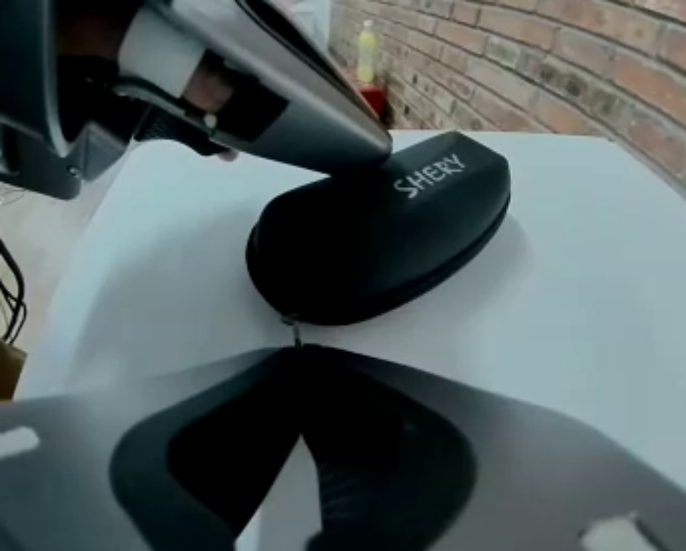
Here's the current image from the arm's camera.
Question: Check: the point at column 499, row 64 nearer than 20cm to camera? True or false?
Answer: False.

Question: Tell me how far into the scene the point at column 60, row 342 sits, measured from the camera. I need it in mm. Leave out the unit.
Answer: 108

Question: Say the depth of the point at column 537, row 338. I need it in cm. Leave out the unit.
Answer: 14.8

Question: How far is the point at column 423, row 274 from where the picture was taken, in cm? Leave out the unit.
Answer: 12.1

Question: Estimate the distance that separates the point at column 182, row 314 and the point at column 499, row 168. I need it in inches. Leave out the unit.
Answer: 6.8

